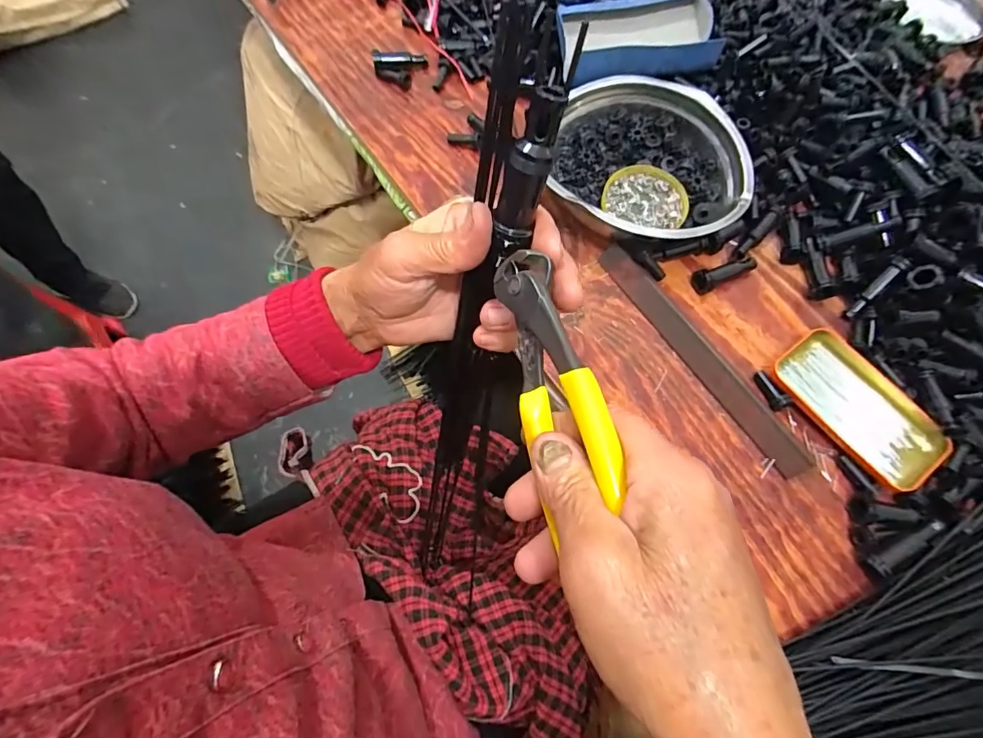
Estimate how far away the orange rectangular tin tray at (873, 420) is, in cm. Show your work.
Opposite edges: (792, 346), (932, 474)
Actual span ≈ 16.8 cm
Apparent span = √((932 - 792)² + (474 - 346)²) = 190 px
Focal length ≈ 490 px
Distance from the camera = focal length · actual span / apparent span = 490 · 16.8 / 190 = 43.3 cm
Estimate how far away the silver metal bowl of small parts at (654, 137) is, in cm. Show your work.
Opposite edges: (547, 179), (754, 178)
Actual span ≈ 21.2 cm
Apparent span = √((754 - 547)² + (179 - 178)²) = 207 px
Distance from the camera = focal length · actual span / apparent span = 490 · 21.2 / 207 = 50.2 cm
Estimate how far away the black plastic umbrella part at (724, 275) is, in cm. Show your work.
Opposite edges: (692, 286), (755, 260)
Actual span ≈ 6.8 cm
Apparent span = √((755 - 692)² + (286 - 260)²) = 68 px
Distance from the camera = focal length · actual span / apparent span = 490 · 6.8 / 68 = 49.0 cm
